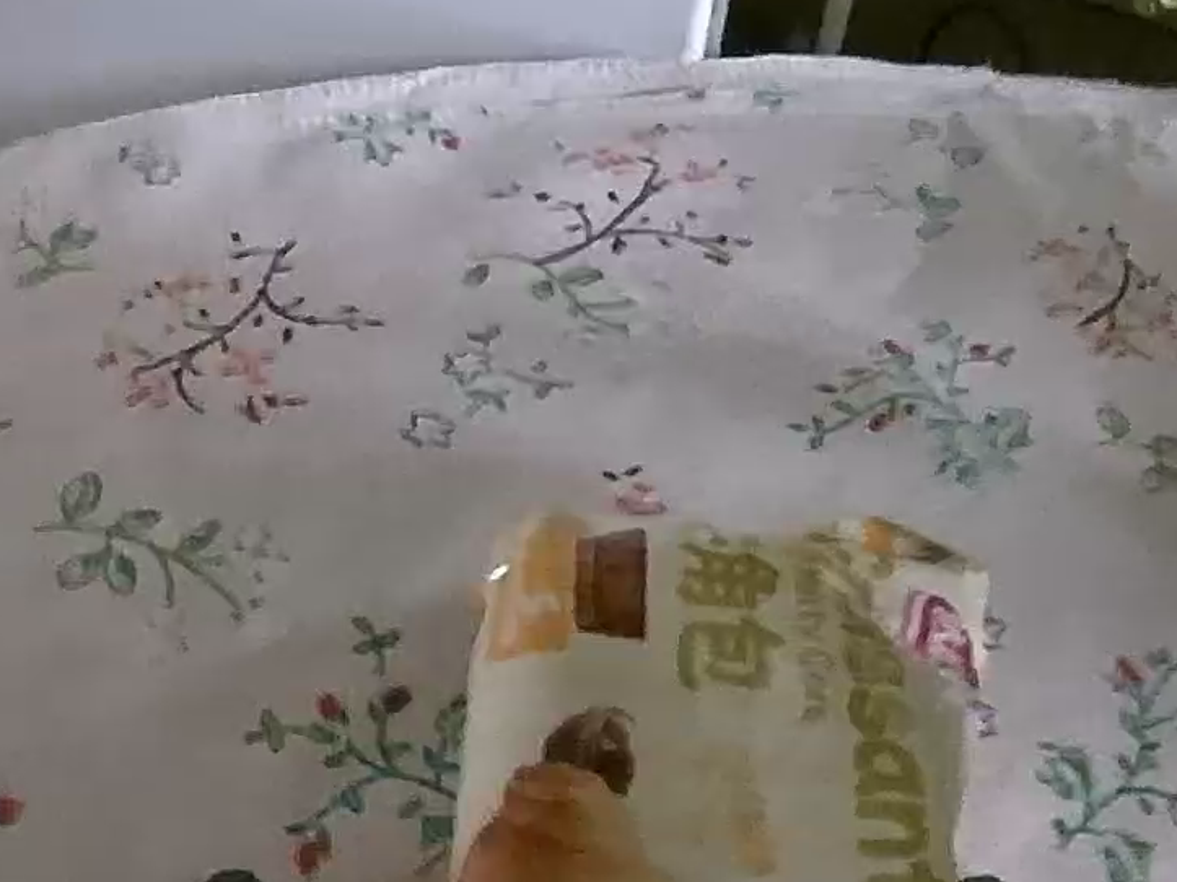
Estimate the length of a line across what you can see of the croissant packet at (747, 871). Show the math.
Physical size: about 5.1 cm
Edges: (455, 866), (954, 876)
Size in pixels = sqrt((954 - 455)^2 + (876 - 866)^2) = 499 px
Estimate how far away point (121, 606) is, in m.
0.182
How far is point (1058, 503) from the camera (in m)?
0.215
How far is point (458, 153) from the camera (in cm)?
26.3
